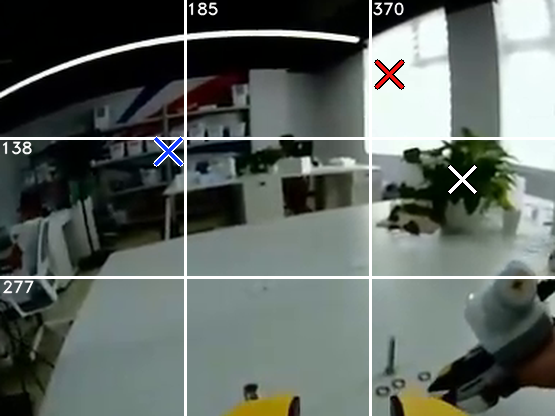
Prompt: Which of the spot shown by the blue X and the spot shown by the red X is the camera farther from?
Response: The spot shown by the blue X is the more distant one.

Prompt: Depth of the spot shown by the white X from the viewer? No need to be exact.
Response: Its depth is about 0.8 meters.

